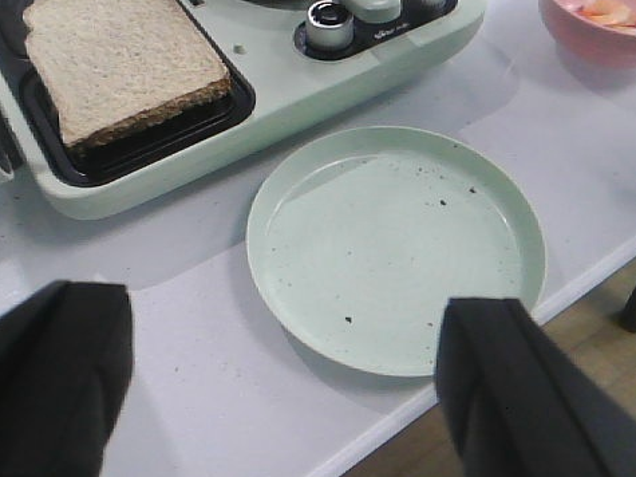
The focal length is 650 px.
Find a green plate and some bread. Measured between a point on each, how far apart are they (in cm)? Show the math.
Green plate: at (379, 224), depth ≈ 43.9 cm
Bread: at (121, 56), depth ≈ 42.3 cm
Difference across the image ≈ 20.0 cm
Depth difference = 43.9 − 42.3 = 1.6 cm
Distance = √(difference across the image² + depth difference²) = √(20.0² + 1.6²) = 20.1 cm
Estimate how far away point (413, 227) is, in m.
0.438
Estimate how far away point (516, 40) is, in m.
0.557
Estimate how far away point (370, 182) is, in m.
0.460
